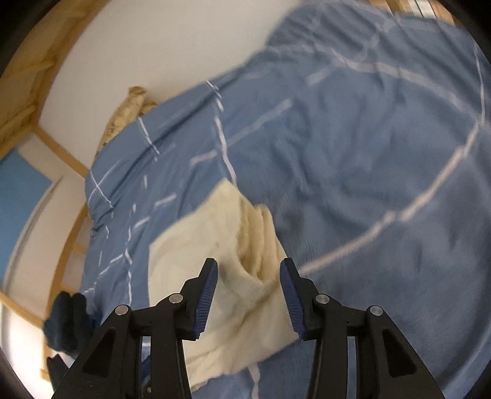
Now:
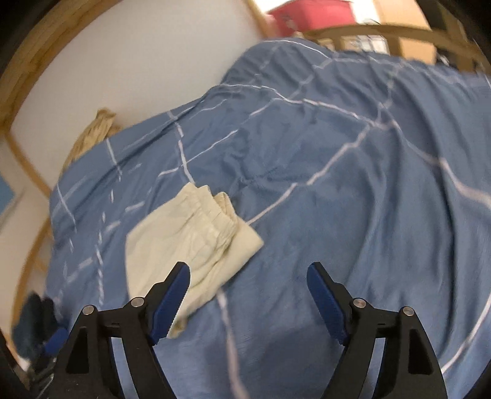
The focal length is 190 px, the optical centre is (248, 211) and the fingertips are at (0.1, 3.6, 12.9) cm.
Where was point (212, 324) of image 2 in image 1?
[239, 395]
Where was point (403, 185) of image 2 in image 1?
out of view
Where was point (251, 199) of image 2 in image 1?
[317, 227]
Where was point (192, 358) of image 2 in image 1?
out of view
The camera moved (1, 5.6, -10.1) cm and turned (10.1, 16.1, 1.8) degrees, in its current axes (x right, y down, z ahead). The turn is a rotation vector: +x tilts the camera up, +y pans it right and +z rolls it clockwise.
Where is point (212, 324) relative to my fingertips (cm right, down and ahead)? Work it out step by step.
Same point in image 1: (239, 395)
Lens distortion: too large to triangulate
Estimated depth ≈ 17.2 cm
Right of the camera ≈ -3.8 cm
Down from the camera ≈ 12.0 cm
From the fingertips = (right, down, depth) - fingertips = (-3.8, 12.0, 17.2) - (0.1, 3.6, 12.9) = (-3.9, 8.4, 4.3) cm
Would closing now pinch that exact spot? no
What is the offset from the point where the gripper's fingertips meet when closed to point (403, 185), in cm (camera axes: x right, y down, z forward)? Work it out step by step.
Same point in image 1: out of view, so can't triangulate
Estimated depth ≈ 13.7 cm
Right of the camera ≈ 15.1 cm
Down from the camera ≈ -2.5 cm
From the fingertips = (right, down, depth) - fingertips = (15.1, -2.5, 13.7) - (0.1, 3.6, 12.9) = (15.0, -6.1, 0.8) cm
Would closing now pinch that exact spot? no
